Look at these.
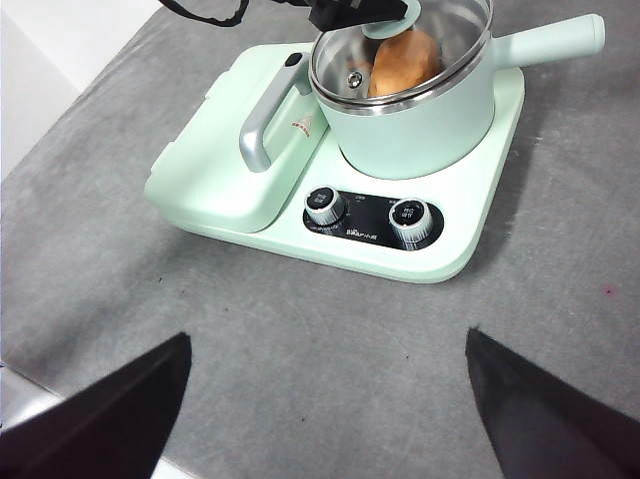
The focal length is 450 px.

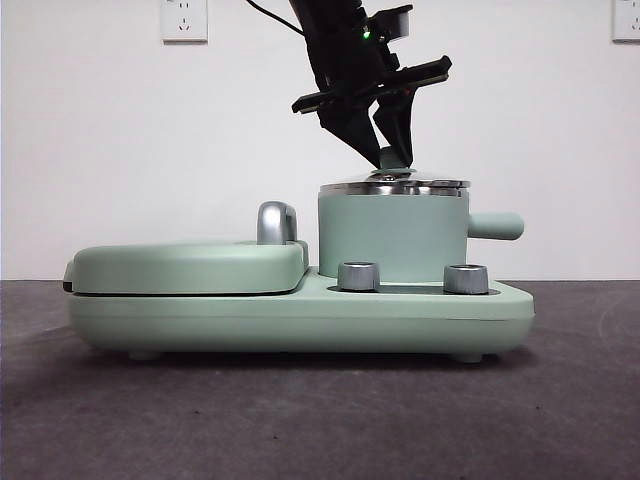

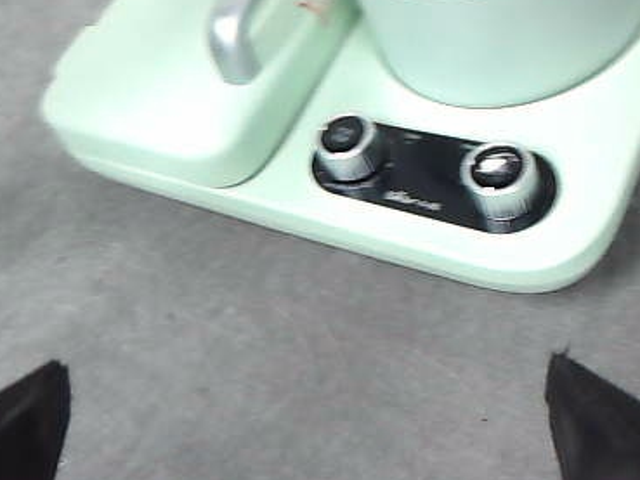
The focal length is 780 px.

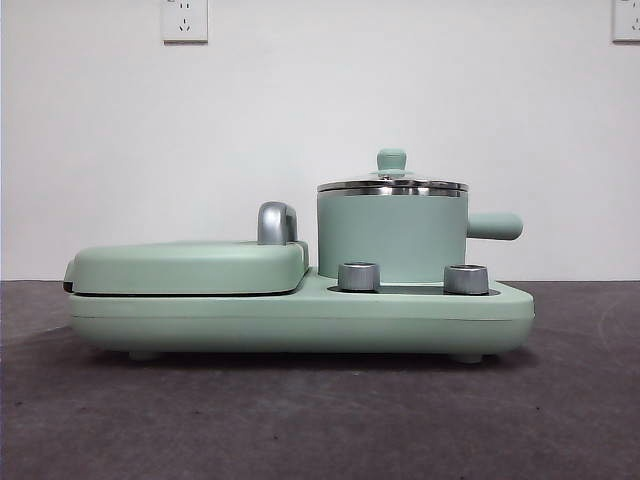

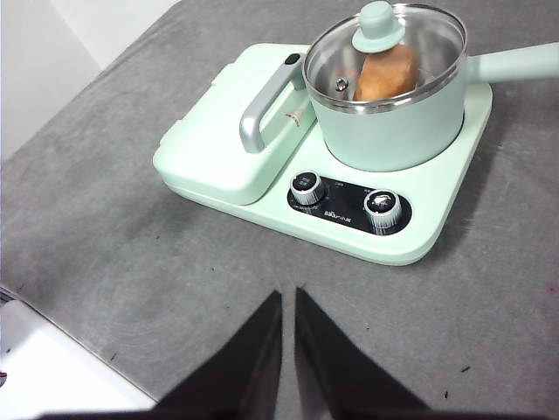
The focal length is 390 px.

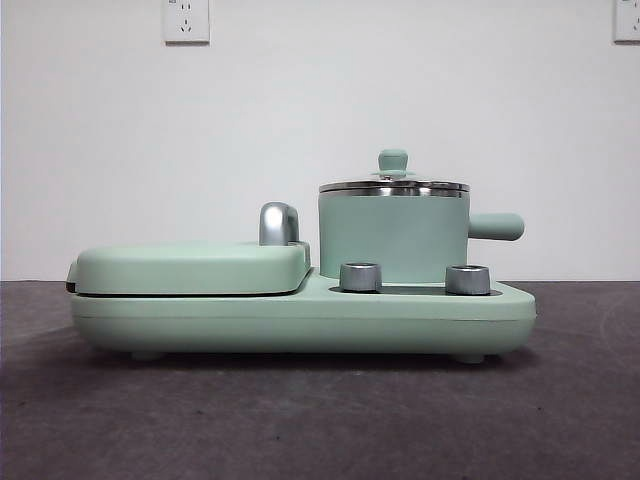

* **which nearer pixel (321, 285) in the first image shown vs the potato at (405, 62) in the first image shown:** The potato at (405, 62) in the first image shown
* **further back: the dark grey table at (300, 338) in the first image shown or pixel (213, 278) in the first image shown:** Pixel (213, 278) in the first image shown
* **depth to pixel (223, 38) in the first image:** 32.0 in
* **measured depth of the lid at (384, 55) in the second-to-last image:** 14.9 in
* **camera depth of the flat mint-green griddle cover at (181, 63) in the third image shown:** 18.2 in
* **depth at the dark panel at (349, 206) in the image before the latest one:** 15.6 in
